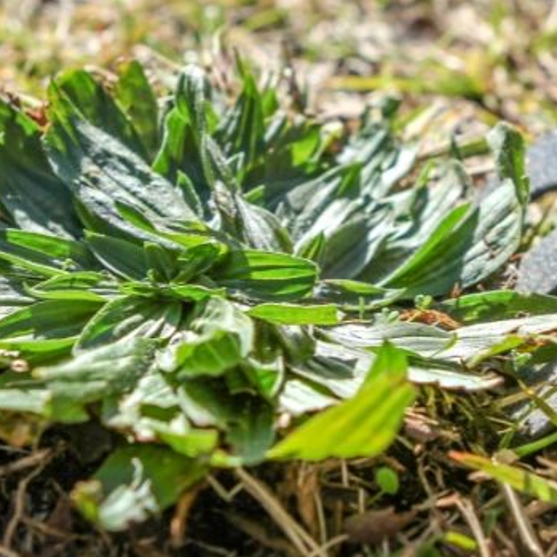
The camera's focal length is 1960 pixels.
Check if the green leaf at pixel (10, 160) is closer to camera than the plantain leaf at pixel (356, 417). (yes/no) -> no
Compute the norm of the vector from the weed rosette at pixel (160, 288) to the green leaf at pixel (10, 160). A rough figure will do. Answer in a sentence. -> The Euclidean distance from the weed rosette at pixel (160, 288) to the green leaf at pixel (10, 160) measures 51 mm.
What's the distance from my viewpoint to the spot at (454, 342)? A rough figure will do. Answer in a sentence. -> Looking through the camera, the spot at (454, 342) is about 367 mm away.
